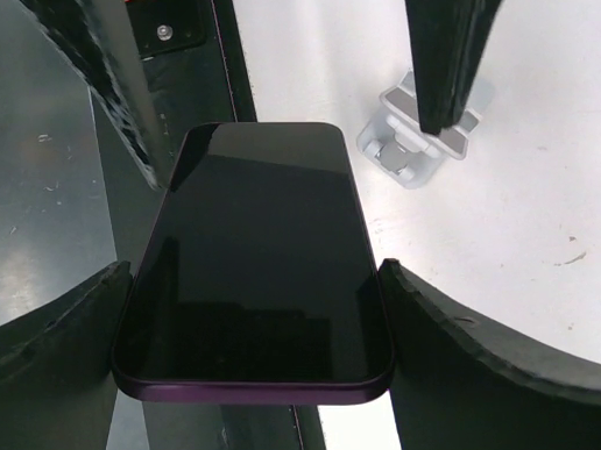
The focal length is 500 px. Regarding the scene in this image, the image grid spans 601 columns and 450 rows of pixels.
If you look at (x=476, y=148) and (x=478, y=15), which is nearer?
(x=478, y=15)

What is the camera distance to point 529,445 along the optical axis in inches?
2.66

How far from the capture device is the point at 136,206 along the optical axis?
0.440 meters

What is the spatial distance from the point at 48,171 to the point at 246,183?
33.7 cm

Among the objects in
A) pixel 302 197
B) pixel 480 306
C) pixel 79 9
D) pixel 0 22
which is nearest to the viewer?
pixel 79 9

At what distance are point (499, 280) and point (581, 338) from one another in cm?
7.9

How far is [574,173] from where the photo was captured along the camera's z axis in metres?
0.432

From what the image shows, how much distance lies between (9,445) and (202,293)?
0.068 m

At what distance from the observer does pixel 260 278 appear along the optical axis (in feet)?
0.473

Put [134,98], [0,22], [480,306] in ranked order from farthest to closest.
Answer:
[0,22], [480,306], [134,98]

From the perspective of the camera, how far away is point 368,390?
117 millimetres

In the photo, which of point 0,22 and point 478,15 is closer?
point 478,15

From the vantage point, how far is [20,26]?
45.5cm

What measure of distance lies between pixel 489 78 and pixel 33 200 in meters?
0.420

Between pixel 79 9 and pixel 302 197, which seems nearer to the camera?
pixel 79 9

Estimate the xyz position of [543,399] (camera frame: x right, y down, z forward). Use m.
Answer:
(0.029, 0.021, 0.064)

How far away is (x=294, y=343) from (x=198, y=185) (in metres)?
0.083

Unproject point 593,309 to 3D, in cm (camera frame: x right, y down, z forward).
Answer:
(23.6, 6.8, 42.7)

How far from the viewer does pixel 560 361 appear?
0.269 feet

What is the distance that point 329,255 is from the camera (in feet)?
0.505

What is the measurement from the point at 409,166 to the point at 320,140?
0.757 ft

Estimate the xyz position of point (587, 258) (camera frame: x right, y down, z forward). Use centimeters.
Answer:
(23.3, 2.7, 42.9)

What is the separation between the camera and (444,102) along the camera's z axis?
15.7 centimetres
